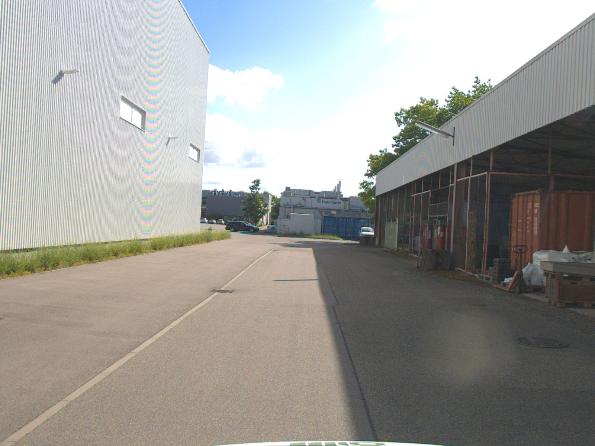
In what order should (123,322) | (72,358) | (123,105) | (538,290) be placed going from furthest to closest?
(123,105) → (538,290) → (123,322) → (72,358)

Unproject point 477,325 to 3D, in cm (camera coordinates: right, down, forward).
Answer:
(284, 155, 945)

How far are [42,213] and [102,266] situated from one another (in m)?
4.19

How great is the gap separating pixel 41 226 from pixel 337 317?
13583 mm

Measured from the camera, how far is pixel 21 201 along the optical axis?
1850 cm

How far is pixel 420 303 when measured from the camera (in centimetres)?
1220

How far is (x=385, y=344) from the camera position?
771 cm

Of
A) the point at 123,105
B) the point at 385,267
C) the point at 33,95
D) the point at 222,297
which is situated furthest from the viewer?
the point at 123,105

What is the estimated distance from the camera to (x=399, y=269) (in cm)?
2204

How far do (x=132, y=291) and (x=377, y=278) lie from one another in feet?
25.7

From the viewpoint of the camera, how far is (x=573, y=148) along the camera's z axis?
25782mm

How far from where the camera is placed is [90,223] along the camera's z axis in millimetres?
24381

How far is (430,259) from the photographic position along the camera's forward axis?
2230cm

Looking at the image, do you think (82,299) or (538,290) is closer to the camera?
(82,299)

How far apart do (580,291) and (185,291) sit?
27.7ft

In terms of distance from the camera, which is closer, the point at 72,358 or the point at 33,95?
the point at 72,358

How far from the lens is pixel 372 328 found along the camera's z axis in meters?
9.05

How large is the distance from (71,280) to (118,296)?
7.70ft

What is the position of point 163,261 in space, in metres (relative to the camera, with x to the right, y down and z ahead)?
(-4.74, 1.28, 21.26)

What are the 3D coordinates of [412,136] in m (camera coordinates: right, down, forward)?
(10.40, -7.43, 53.80)

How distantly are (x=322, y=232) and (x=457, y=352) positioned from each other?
70.2m

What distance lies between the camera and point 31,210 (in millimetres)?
19252

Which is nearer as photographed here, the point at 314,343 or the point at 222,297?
the point at 314,343
